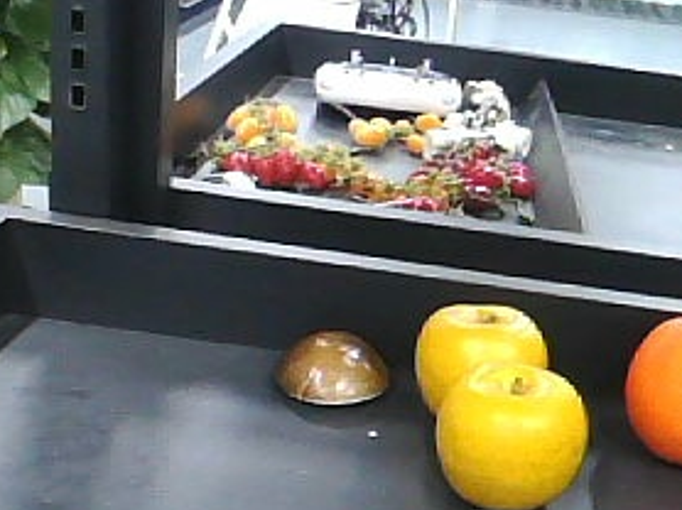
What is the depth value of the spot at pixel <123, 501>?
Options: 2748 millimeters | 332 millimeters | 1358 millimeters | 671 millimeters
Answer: 671 millimeters
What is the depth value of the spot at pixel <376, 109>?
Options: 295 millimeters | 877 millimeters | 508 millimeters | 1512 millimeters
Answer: 1512 millimeters
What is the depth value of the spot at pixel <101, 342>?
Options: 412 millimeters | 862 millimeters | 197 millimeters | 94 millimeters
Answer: 862 millimeters
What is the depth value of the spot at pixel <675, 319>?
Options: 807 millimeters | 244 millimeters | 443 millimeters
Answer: 807 millimeters
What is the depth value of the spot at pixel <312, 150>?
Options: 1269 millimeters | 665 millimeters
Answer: 1269 millimeters
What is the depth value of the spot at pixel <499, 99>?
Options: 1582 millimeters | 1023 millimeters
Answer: 1582 millimeters
